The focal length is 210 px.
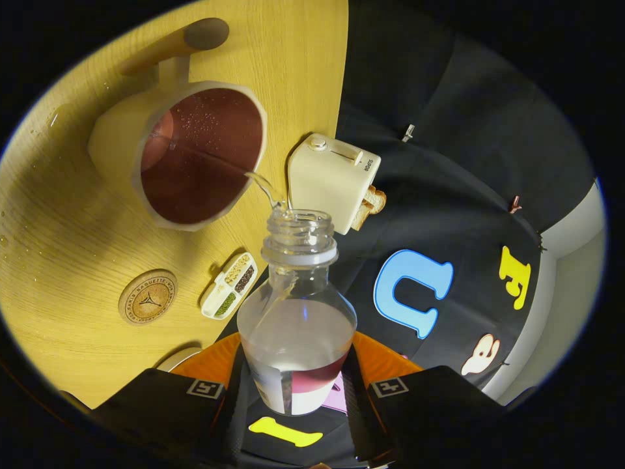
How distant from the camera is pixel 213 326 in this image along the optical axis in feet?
1.363

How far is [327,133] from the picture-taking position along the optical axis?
56.4 cm

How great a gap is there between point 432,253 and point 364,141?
2.158ft

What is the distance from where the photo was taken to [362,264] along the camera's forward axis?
693mm

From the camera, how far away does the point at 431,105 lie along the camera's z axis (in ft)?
2.408

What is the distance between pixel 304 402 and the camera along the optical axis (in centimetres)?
10.0

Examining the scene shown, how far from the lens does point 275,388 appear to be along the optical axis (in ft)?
0.298

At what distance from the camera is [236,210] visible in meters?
0.312

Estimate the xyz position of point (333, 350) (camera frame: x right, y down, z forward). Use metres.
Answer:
(0.011, 0.061, 0.084)

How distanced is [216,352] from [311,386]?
0.190 feet

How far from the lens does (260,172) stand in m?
0.325

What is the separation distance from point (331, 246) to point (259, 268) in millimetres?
483

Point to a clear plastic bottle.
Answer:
(297, 326)

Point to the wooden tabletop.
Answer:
[72,247]

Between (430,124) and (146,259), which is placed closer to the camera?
(146,259)

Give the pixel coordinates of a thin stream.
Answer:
(266, 187)

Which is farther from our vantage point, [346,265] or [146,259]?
[346,265]

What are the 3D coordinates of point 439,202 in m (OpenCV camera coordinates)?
(0.561, -0.168, 0.818)

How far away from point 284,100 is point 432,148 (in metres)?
0.955

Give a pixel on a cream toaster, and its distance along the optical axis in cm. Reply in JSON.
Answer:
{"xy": [329, 179], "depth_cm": 37.0}

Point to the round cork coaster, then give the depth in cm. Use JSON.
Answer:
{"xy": [148, 298], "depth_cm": 19.1}

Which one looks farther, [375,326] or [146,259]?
[375,326]

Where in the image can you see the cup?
(189, 156)
